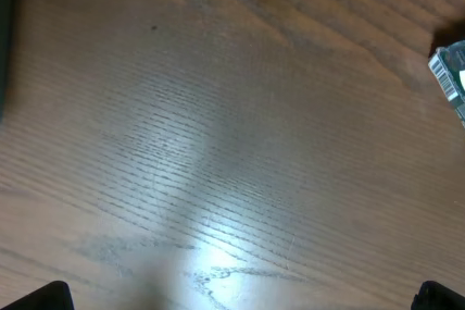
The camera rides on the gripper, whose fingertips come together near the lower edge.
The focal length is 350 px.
> By how much, and which way, is the small barcode near (436, 64) off to the side of the gripper?
13.1 cm right
> For the small barcode near (436, 64), give the up-or-down offset from the gripper's boresight in the wrist image.
3.8 cm up
> I need the approach-axis distance from the fingertips to the small barcode near (436, 64).
17.1 cm
